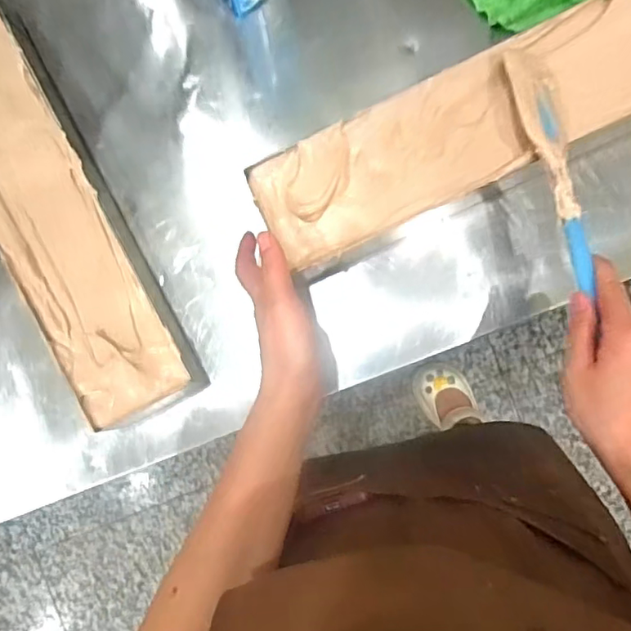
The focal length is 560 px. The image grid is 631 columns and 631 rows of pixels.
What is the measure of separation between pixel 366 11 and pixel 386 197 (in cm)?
22.7

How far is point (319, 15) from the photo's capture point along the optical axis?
607 millimetres

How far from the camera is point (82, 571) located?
129.7 centimetres

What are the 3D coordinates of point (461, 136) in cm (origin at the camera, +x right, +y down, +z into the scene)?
(11.9, -14.3, 50.0)

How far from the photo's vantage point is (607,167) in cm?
55.2

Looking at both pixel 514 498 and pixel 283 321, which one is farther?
pixel 514 498

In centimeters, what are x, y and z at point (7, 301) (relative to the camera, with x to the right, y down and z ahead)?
(-31.1, -1.1, 56.0)

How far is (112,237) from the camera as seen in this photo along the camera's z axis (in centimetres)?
50.0

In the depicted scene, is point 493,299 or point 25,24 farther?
point 25,24

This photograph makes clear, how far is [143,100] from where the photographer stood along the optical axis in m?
0.574

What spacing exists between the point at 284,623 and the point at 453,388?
42.05 inches

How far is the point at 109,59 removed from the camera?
585 mm

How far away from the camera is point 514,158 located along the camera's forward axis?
493 millimetres

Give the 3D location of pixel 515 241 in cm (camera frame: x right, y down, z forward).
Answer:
(18.7, -6.4, 55.2)

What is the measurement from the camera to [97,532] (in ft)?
4.282

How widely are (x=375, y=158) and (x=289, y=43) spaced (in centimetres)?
17.6

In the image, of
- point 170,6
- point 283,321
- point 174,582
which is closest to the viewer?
point 174,582

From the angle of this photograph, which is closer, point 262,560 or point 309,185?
point 262,560

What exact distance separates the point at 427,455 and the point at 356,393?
0.813 m

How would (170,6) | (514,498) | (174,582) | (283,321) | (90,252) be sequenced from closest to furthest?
1. (174,582)
2. (283,321)
3. (514,498)
4. (90,252)
5. (170,6)

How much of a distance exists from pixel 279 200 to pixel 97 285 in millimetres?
175

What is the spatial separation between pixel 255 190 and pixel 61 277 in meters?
0.187

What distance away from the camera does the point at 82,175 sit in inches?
19.95
